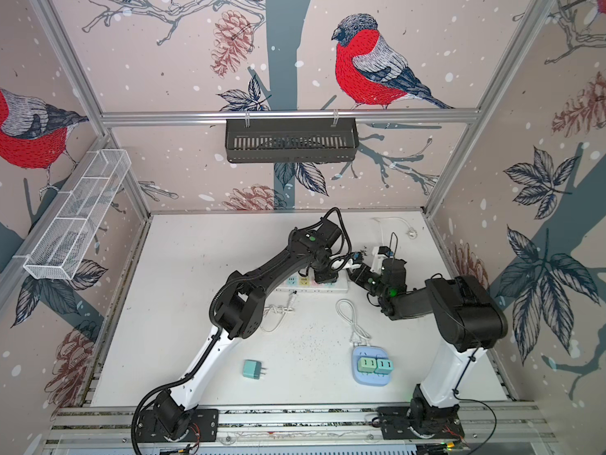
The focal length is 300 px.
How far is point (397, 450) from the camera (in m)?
0.716
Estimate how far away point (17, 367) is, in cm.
66.2
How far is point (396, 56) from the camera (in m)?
0.842
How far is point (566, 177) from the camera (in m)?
0.649
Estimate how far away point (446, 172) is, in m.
1.113
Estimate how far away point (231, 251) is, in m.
1.102
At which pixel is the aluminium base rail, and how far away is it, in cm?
(355, 426), 75.8 cm
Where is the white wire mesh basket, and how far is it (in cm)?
(58, 256), 70.9 cm
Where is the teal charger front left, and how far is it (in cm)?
(252, 369), 81.8 cm
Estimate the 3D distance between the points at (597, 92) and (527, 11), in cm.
32.0
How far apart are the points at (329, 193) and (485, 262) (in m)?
0.584
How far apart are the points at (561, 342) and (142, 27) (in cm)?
128.9
